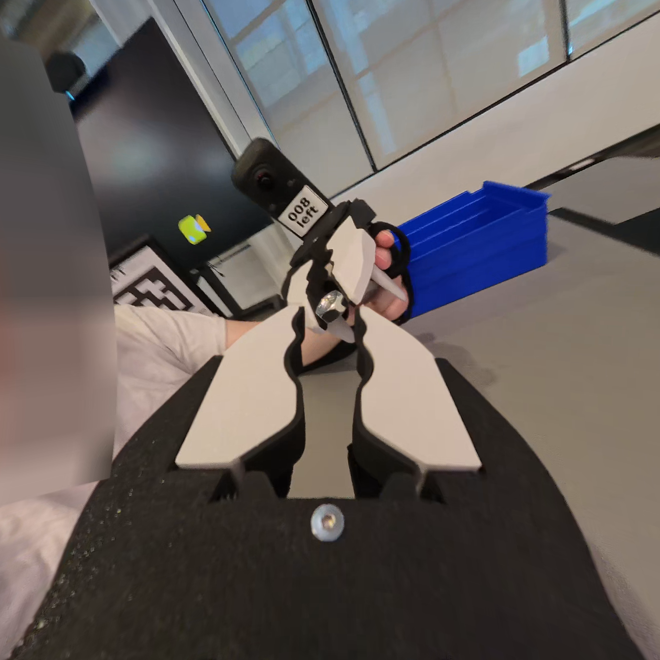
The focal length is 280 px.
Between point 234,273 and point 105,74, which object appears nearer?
point 105,74

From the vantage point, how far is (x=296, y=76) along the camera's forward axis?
2.296 m

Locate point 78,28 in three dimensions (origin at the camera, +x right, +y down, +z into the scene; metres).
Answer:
(-1.806, -2.172, 1.992)

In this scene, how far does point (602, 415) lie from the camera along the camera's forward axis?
0.755ft

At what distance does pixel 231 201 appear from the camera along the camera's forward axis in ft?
5.133

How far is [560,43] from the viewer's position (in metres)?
2.036

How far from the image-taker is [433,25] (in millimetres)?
2064

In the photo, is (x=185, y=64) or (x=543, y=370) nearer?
(x=543, y=370)

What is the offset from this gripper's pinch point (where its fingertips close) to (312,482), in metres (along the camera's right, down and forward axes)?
(-0.020, 0.187, 0.178)

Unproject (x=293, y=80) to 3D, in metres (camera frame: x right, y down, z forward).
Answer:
(-0.309, -2.085, 2.315)

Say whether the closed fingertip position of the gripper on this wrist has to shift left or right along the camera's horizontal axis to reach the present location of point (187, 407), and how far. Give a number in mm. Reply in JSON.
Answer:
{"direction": "left", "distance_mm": 37}

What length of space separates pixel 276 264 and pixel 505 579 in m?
2.973

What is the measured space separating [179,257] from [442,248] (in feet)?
5.940

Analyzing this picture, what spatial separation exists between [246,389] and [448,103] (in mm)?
3081

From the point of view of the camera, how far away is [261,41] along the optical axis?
2.211 m

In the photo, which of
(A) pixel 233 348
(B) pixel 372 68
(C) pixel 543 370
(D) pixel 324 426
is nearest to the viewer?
(A) pixel 233 348

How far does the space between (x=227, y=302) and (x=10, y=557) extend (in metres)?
1.849

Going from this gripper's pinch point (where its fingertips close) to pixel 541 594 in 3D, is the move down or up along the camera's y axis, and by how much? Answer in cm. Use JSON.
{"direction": "down", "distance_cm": 4.9}

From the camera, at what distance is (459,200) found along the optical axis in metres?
0.547

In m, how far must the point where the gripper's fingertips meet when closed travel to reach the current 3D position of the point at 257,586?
0.113

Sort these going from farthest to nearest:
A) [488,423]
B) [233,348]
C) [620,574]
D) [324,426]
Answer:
[324,426] → [620,574] → [233,348] → [488,423]

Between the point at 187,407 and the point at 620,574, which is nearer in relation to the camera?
the point at 187,407

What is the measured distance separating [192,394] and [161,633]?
5.0cm

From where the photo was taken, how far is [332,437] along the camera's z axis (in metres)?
0.359

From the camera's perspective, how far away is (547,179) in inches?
96.05

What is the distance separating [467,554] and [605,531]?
0.226m

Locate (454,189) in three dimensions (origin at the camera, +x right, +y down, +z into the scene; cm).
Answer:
(115.1, -129.1, 255.2)
